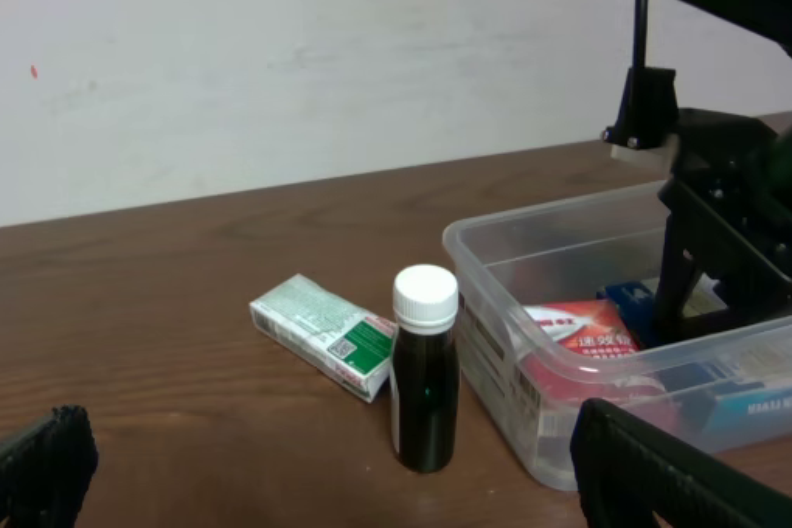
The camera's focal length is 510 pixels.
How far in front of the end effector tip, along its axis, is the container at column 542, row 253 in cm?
22.6
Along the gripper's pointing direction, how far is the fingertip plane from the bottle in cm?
11.8
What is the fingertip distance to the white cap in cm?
14.4
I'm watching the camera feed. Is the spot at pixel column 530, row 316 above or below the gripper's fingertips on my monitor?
above
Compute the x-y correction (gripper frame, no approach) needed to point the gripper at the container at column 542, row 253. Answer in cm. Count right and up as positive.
[14.6, -7.7]
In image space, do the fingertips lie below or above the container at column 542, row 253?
below
